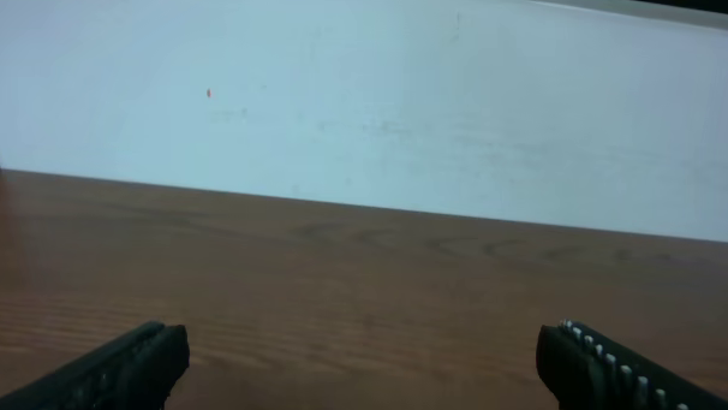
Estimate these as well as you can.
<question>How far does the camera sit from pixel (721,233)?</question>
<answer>0.755 m</answer>
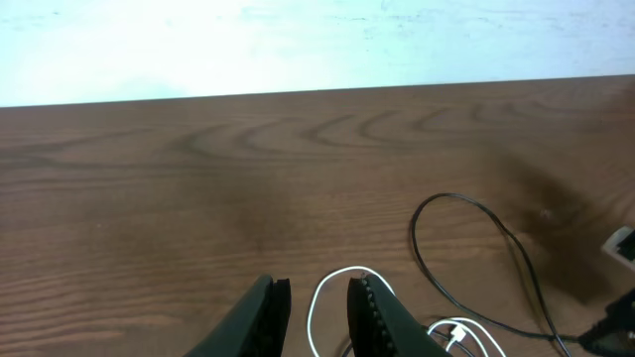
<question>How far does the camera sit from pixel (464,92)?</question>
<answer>0.658 m</answer>
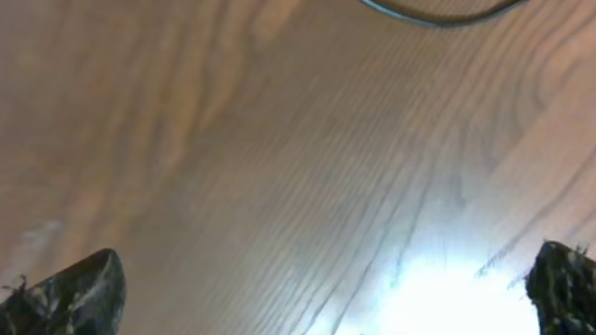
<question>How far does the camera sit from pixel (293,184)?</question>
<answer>0.293 m</answer>
